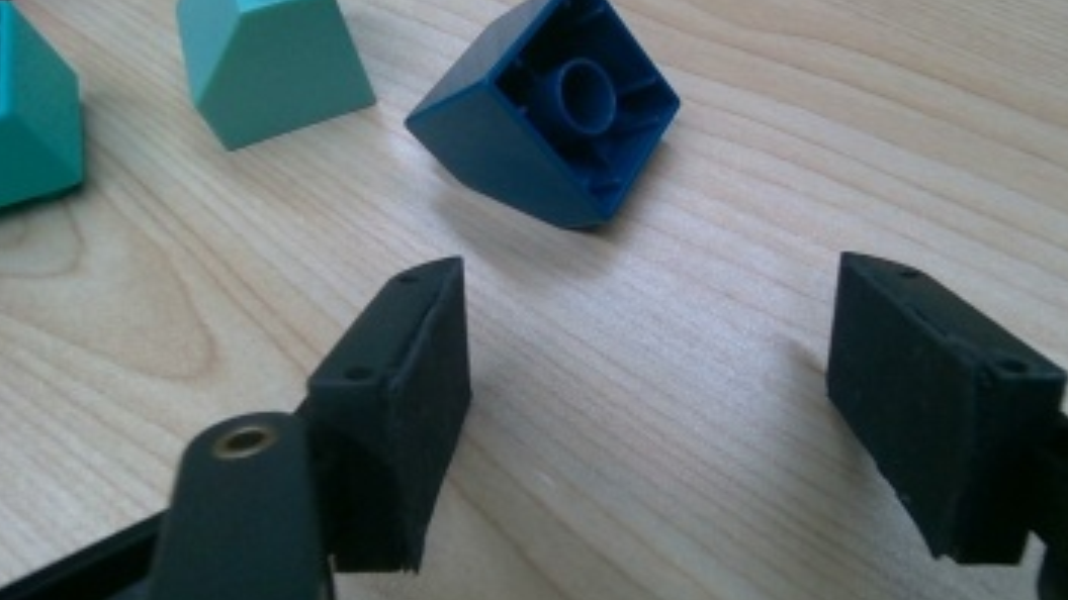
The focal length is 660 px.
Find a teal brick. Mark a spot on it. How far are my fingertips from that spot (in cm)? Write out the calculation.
Where the fingertips would meet: pixel (645, 293), depth ≈ 11.2 cm
Teal brick: pixel (1, 104), depth ≈ 10.9 cm
Ahead = object depth − fingertip depth = 10.9 − 11.2 = -0.3 cm
Right of the fingertips ≈ -10.7 cm
Down from the fingertips ≈ -3.2 cm
Straight-line distance = √(ahead² + right² + down²) = √((-0.3)² + (-10.7)² + (-3.2)²) = 11.2 cm
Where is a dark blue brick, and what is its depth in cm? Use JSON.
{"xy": [550, 104], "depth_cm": 10.9}
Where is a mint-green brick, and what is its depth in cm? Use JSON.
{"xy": [268, 34], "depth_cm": 11.8}
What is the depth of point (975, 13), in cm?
15.2
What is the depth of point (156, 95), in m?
0.141
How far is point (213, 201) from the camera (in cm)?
12.6
